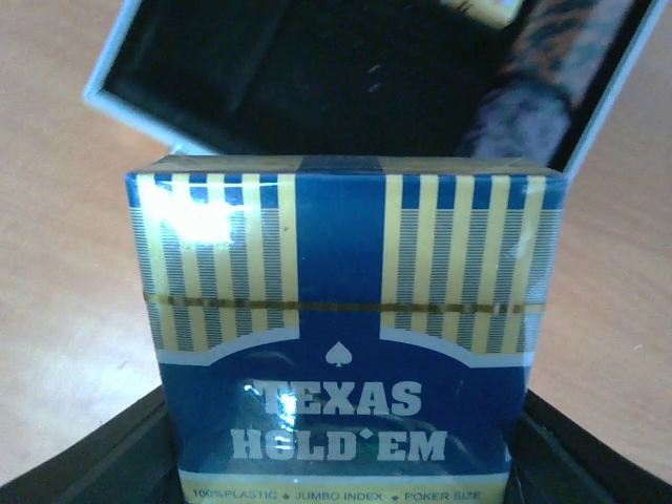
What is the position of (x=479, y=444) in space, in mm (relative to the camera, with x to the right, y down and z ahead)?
(24, 33, 69)

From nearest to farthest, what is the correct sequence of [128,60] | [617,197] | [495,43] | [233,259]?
[233,259], [128,60], [495,43], [617,197]

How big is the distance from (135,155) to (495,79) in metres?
0.176

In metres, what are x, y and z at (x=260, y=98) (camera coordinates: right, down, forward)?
(-0.035, -0.070, 0.187)

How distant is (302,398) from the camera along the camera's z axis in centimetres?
6.7

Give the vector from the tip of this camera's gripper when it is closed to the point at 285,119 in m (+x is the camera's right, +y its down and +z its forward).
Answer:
(-0.025, -0.095, 0.094)

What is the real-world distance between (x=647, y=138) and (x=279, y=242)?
25.3 centimetres

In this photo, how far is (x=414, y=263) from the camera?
60 millimetres

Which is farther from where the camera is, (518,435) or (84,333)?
(84,333)

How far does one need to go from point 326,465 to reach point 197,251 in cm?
4.3

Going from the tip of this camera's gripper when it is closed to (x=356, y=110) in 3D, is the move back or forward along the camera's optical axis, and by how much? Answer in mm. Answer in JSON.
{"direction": "forward", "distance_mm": 96}

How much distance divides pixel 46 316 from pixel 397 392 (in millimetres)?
207

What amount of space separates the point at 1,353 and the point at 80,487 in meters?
0.203

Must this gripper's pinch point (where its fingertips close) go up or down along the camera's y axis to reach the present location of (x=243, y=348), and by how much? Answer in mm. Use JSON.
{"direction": "up", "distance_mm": 18}

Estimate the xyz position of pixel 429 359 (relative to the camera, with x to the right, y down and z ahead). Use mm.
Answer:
(15, 17, 65)

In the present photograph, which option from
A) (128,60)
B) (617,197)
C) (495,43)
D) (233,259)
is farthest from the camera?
(617,197)

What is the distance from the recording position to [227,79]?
186 mm

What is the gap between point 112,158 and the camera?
19.9cm

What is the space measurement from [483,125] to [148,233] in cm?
16.7

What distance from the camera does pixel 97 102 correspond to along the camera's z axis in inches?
6.64

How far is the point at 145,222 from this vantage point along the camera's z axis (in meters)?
0.061

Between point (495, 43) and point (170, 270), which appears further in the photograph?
point (495, 43)

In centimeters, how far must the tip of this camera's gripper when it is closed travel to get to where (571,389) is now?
20.1

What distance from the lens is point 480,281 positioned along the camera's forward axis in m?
0.062

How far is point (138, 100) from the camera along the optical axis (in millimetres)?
175

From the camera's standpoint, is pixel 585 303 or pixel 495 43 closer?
pixel 495 43

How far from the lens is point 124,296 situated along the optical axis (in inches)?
8.12
